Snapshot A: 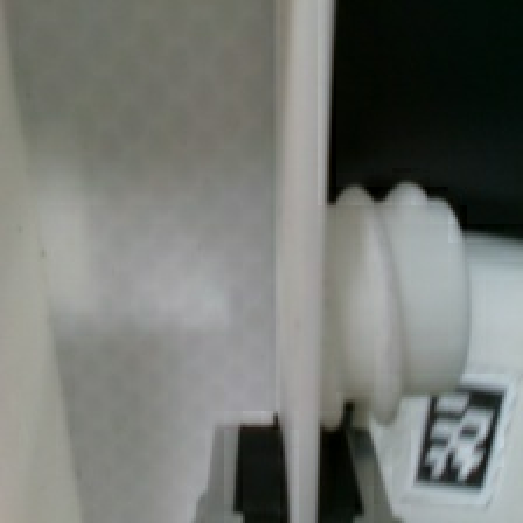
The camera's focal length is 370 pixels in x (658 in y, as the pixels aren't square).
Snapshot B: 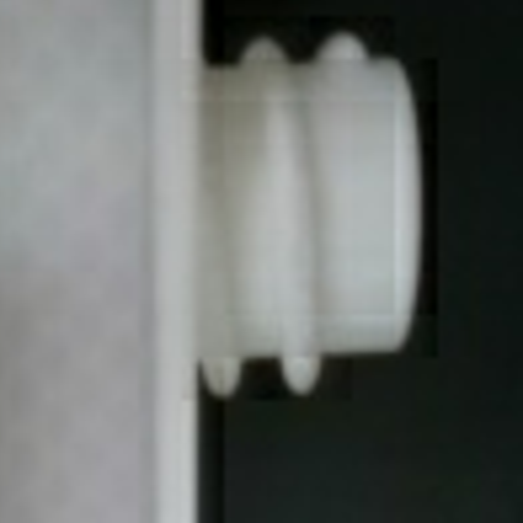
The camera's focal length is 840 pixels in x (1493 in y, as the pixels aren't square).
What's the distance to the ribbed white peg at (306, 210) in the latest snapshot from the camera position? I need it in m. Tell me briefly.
I'd say 0.097 meters.
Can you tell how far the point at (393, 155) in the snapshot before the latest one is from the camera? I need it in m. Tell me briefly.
The depth is 0.093 meters.
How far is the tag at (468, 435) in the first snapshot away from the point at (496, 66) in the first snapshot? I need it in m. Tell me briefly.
0.053 meters or so.
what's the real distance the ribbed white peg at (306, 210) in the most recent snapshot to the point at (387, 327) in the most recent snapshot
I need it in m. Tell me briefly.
Estimated: 0.014 meters.
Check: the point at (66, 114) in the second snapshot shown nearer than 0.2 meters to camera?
Yep
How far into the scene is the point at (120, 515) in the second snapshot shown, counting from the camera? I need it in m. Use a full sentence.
The point at (120, 515) in the second snapshot shown sits about 0.141 meters away.
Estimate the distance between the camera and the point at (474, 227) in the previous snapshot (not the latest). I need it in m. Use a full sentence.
The camera is 0.098 meters from the point at (474, 227) in the previous snapshot (not the latest).
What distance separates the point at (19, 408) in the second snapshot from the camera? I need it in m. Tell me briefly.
Roughly 0.135 meters.
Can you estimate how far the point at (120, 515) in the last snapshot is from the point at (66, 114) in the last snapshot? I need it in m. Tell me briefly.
Just about 0.040 meters.
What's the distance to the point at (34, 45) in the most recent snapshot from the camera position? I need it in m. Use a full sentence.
The camera is 0.124 meters from the point at (34, 45) in the most recent snapshot.
